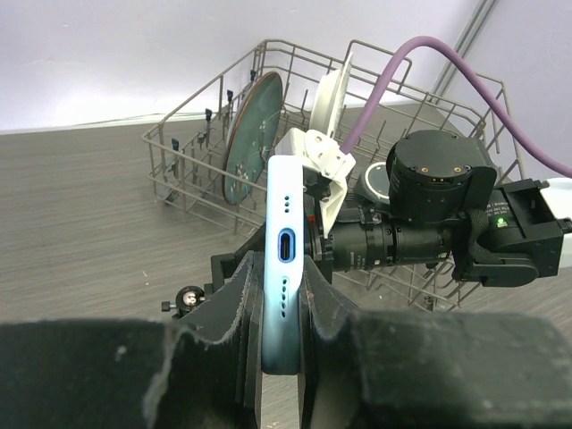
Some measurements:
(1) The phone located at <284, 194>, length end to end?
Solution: ~0.069 metres.
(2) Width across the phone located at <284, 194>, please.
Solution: ~0.012 metres.
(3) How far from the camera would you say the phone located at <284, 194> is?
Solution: ~0.116 metres.
